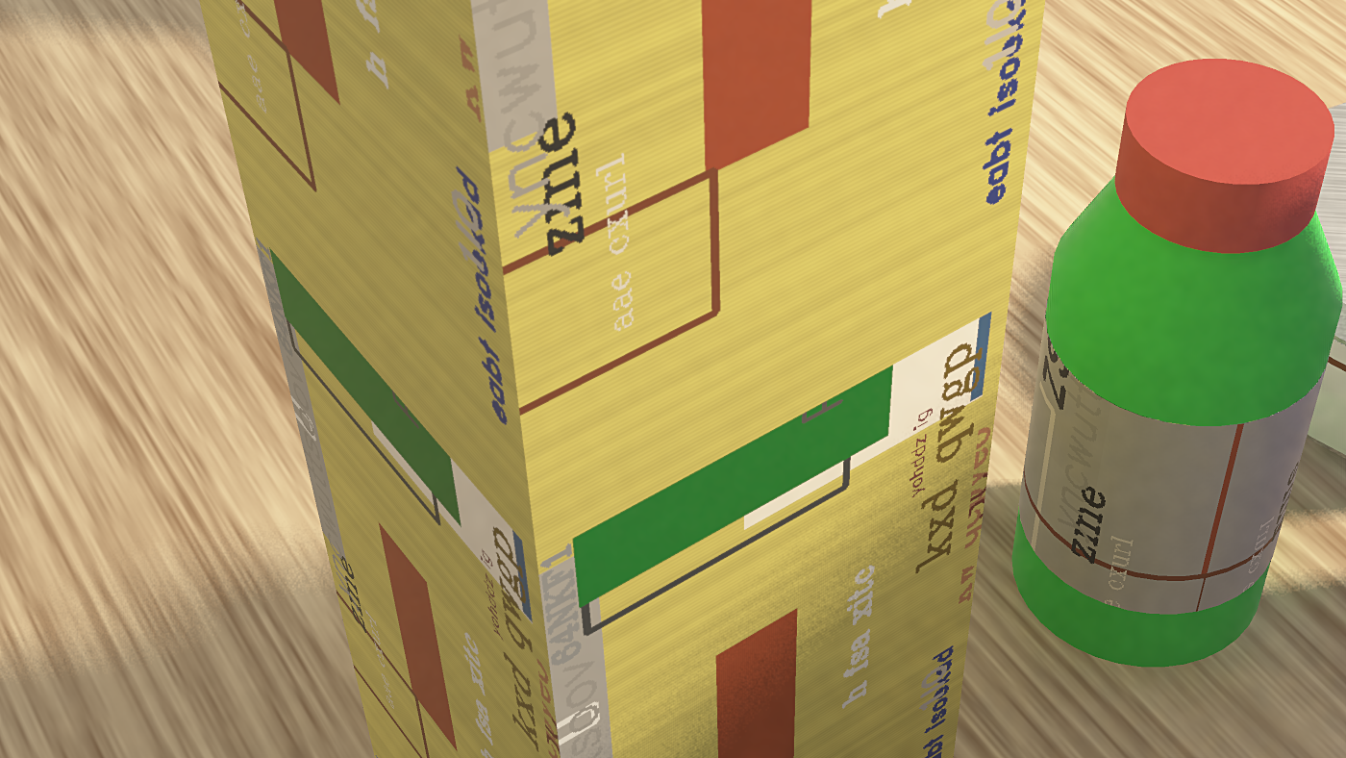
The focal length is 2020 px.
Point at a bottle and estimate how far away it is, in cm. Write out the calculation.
Pixel: (1180, 368)
Edge pixels: (1043, 325), (1316, 397)
Size in pixels = √((1316 - 1043)² + (397 - 325)²) = 282 px
Physical size ≈ 4.4 cm
Distance = focal length · physical size / size in pixels = 2020 · 4.4 / 282 = 31.5 cm
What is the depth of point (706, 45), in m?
0.184
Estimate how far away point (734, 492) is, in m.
0.229
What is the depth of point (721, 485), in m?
0.227
